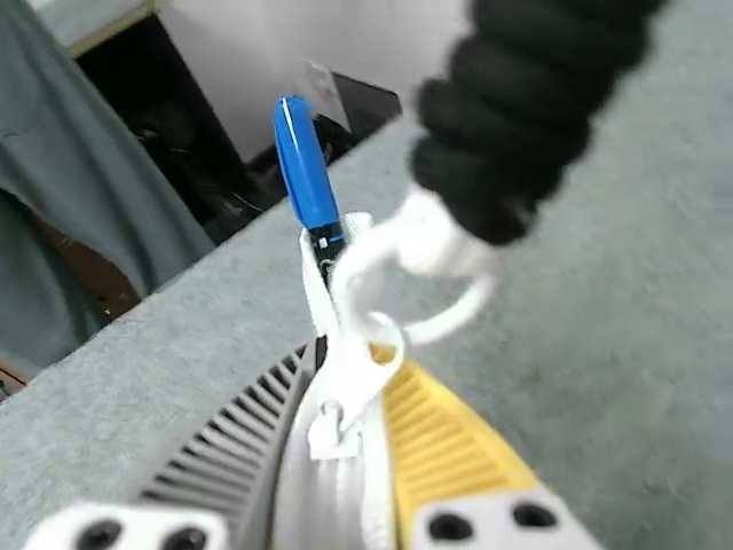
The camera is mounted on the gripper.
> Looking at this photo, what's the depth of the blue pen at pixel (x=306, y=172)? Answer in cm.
14.2 cm
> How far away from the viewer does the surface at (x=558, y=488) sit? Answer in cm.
29.2 cm
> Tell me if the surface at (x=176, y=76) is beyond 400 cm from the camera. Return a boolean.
False
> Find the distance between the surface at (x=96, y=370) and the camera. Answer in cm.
45.8 cm
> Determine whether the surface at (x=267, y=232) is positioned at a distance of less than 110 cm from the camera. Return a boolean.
True
